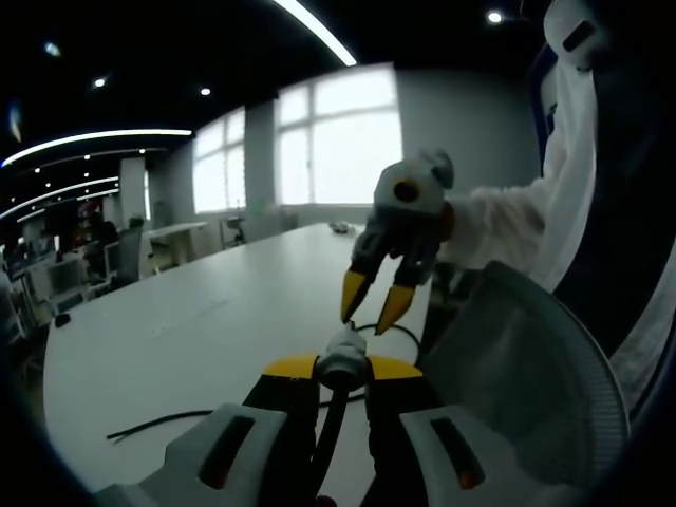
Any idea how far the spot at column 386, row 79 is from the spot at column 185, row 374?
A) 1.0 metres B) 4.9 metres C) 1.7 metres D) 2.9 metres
D)

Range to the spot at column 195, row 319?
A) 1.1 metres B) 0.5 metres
B)

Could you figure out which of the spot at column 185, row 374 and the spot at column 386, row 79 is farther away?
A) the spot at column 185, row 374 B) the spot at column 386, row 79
B)

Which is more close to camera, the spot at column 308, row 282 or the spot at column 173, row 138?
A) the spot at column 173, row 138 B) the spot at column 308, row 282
B)

